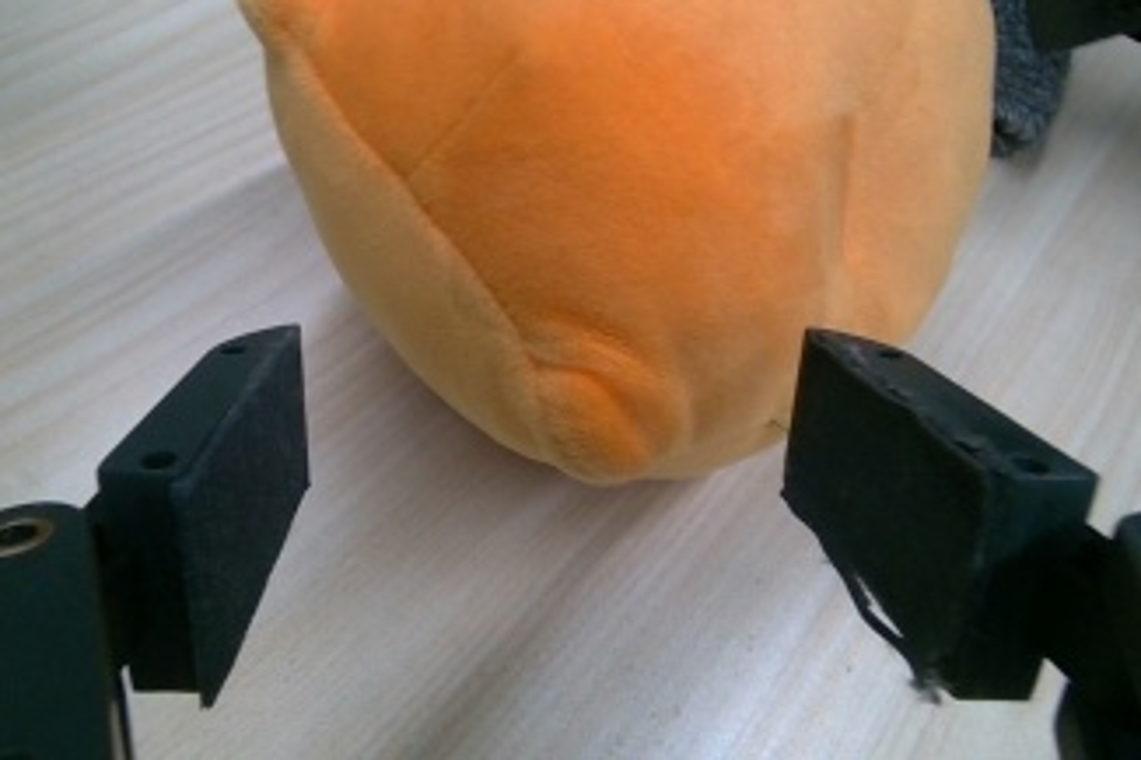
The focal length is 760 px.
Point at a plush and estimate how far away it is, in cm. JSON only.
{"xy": [635, 120], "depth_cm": 11.2}
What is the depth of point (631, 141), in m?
0.11
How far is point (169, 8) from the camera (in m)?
0.25
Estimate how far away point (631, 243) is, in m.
0.11
